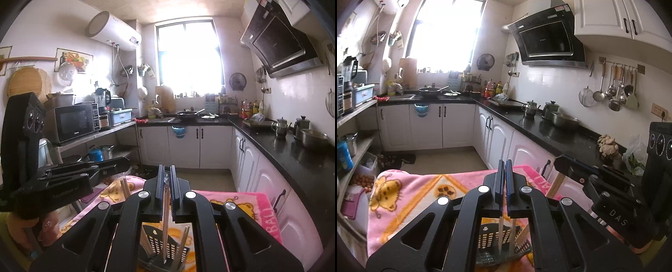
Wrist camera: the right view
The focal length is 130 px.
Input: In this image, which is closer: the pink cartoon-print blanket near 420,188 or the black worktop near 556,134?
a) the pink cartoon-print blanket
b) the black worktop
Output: a
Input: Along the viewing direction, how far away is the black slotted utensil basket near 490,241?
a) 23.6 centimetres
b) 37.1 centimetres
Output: a
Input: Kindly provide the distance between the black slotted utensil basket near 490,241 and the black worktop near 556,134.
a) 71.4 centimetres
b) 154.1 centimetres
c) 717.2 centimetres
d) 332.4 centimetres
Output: a
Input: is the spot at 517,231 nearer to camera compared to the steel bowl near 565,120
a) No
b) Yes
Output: b
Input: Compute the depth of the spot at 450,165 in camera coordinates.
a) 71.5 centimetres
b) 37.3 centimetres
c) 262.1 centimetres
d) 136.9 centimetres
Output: d
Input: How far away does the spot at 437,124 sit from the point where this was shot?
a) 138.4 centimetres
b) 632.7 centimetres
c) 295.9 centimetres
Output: a
